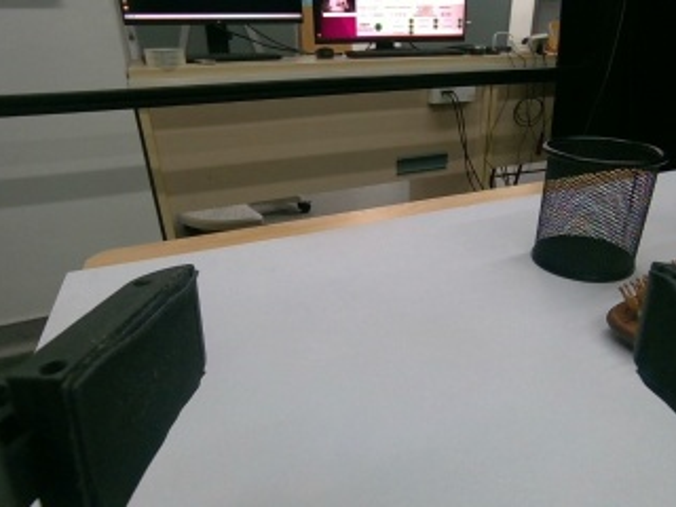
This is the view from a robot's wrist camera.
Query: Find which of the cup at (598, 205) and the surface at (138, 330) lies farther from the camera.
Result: cup at (598, 205)
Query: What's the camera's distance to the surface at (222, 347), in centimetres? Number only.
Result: 30.0
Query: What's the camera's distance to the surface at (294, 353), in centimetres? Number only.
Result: 29.0
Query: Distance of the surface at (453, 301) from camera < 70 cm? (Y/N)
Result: Y
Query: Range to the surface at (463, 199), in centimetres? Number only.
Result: 61.0
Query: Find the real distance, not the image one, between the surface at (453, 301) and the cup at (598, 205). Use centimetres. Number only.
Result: 12.9
